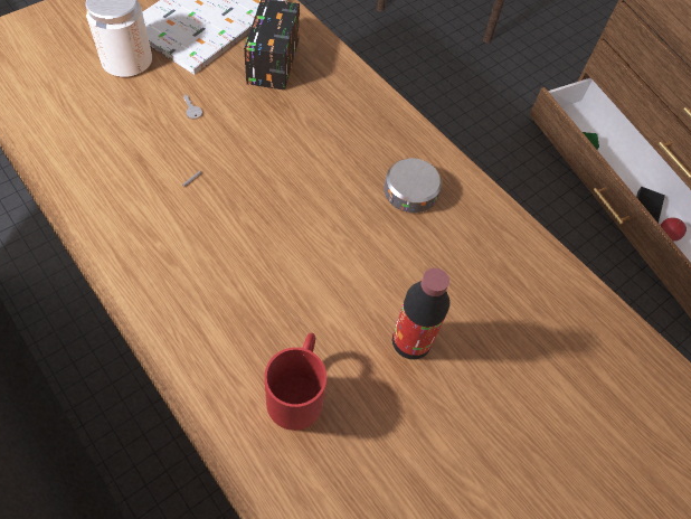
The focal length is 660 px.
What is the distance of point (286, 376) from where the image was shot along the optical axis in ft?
2.755

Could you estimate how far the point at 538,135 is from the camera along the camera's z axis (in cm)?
199.0

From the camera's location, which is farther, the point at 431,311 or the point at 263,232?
the point at 263,232

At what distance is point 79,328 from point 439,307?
1094 millimetres

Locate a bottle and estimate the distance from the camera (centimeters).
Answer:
[422, 314], 76.9 centimeters

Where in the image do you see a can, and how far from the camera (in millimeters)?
[413,185], 981 millimeters

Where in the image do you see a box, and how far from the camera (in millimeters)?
(272, 44), 1051 millimeters

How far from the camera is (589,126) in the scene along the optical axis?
78.96 inches

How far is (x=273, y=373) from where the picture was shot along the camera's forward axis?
0.796 metres

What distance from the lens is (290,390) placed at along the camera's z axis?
2.737 ft

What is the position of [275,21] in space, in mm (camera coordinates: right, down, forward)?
(-116, -395, 1079)

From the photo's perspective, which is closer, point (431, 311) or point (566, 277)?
point (431, 311)

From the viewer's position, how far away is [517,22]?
225.5 centimetres

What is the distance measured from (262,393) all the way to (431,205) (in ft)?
1.241

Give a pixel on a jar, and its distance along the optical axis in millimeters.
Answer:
(119, 30), 1012 millimeters

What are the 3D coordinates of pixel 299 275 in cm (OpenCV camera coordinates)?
(-6.6, 2.3, 92.6)

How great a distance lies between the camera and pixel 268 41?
1.053 metres

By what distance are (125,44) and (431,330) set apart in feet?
2.205

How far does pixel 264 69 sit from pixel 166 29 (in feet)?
0.717

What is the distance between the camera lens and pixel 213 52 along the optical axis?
1126 millimetres
